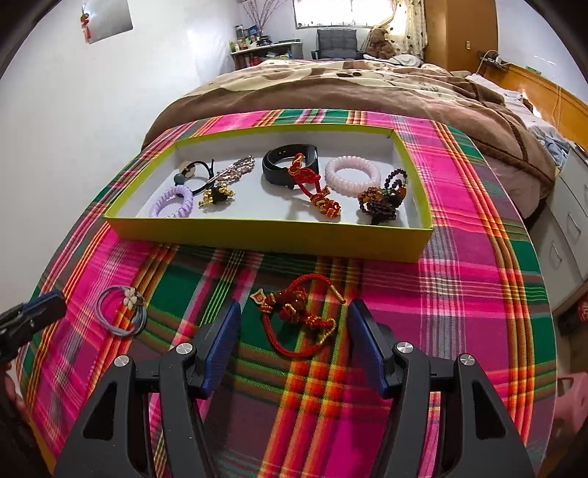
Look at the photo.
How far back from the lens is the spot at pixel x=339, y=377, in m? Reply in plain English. Seen from the camera, the spot at pixel x=339, y=377 lies at a depth of 0.101 m.
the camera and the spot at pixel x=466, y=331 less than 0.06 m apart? no
